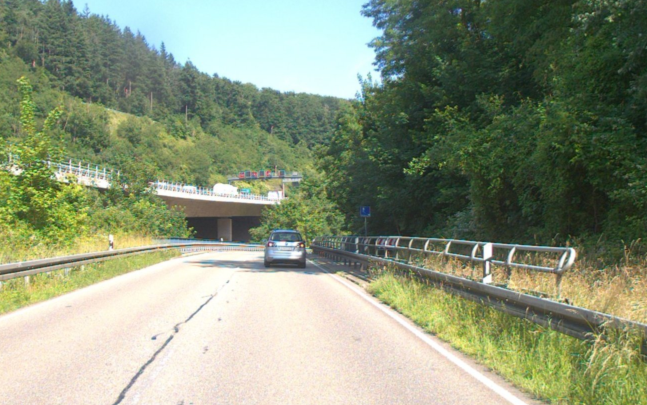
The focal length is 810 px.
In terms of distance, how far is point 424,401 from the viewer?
24.3ft

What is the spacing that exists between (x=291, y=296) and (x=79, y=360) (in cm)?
981

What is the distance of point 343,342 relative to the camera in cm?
1124

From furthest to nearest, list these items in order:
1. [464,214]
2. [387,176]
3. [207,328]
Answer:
[387,176] → [464,214] → [207,328]

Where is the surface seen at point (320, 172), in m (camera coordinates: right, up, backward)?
(-0.27, 2.65, -75.70)

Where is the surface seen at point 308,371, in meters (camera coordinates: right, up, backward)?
(-0.16, -1.76, -8.83)

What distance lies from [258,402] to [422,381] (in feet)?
6.52

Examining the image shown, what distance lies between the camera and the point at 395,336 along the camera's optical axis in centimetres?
1189

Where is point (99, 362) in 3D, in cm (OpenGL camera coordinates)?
(-259, -176, -916)

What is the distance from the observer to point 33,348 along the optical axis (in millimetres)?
10180

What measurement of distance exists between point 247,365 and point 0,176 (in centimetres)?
2534

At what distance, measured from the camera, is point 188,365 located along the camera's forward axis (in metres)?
9.06

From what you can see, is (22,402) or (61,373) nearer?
(22,402)

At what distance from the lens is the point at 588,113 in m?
18.8

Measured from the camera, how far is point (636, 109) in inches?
743

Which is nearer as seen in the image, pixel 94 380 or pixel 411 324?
pixel 94 380

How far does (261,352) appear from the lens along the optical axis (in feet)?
32.8

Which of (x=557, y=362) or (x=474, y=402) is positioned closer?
(x=474, y=402)

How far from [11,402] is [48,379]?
3.77ft

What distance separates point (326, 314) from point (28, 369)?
7.04 m

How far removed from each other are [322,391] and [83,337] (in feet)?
16.2

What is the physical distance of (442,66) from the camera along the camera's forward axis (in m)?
34.7

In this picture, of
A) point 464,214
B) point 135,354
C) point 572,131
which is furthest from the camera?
point 464,214
